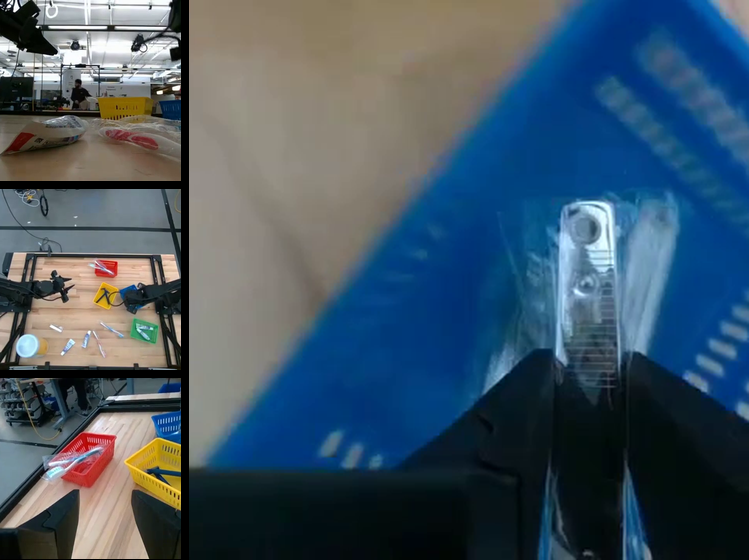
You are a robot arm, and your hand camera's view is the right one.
excess range of the point at (351,241) relative to the silvery packet near (586,296): 6.6cm
distance camera to the point at (325,33): 15.7cm
the point at (297,106)–the silvery packet near (586,296) distance: 11.0cm
distance from camera to the point at (364,431): 16.2cm
the point at (572,380) ↔ the point at (364,431) distance: 9.2cm
depth to the point at (572,380): 9.1cm
depth to the point at (709,325): 16.6cm
depth to the point at (320,344): 15.3cm
